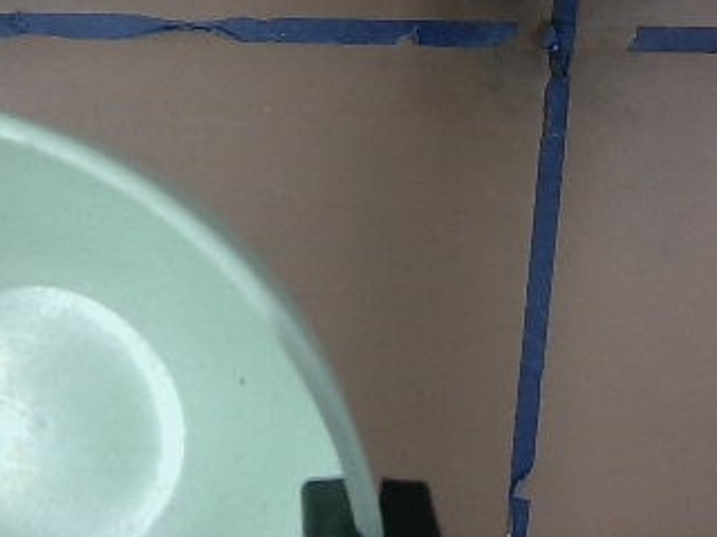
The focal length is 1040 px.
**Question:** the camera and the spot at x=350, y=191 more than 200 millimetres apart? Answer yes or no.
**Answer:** yes

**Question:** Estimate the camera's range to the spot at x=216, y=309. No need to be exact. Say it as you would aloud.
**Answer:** one hundred sixty-seven millimetres

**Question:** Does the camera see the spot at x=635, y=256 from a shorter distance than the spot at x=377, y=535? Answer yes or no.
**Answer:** no

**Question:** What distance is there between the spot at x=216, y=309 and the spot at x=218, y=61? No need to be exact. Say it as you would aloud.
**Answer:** two hundred forty-nine millimetres

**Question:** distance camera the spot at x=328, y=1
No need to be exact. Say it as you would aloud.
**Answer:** three hundred ninety-two millimetres

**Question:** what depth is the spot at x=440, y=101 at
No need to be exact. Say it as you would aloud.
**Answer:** four hundred eight millimetres

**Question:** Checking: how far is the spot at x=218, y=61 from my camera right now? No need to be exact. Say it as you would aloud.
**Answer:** three hundred ninety-eight millimetres

